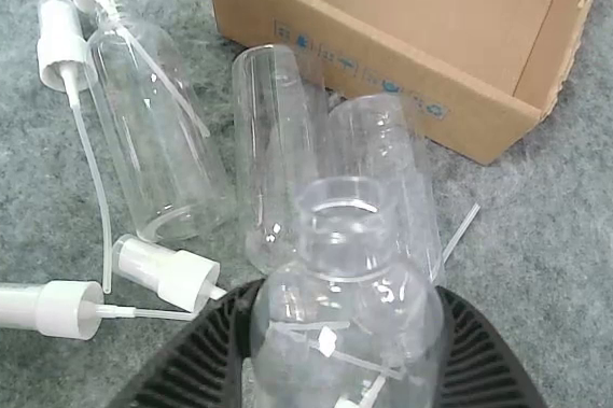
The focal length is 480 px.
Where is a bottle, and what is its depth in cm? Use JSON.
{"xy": [346, 335], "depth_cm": 11.3}
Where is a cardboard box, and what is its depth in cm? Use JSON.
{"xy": [475, 39], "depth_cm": 27.0}
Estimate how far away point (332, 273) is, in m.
0.12
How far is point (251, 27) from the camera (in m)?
0.23
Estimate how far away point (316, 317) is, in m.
0.12
